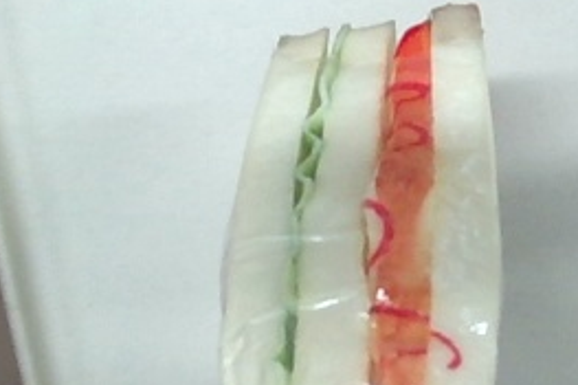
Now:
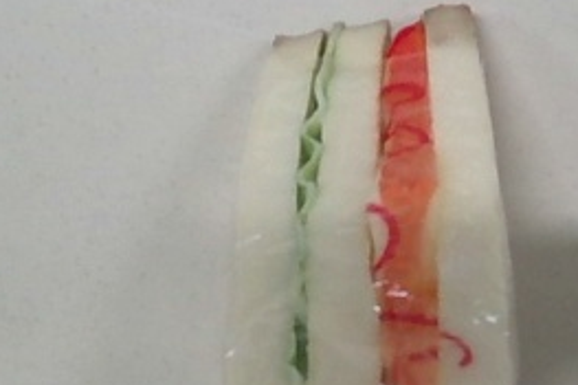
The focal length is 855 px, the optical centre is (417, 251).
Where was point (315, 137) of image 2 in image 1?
moved
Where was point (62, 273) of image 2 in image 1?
hidden
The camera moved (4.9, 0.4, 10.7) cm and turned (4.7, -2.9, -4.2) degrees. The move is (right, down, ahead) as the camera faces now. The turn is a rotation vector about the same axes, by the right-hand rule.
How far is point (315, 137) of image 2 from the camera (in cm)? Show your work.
Same point in image 1: it moved, so can't triangulate
Depth ≈ 16.8 cm
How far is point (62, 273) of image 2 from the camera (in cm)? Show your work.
Same point in image 1: hidden, so can't triangulate
Depth ≈ 21.5 cm
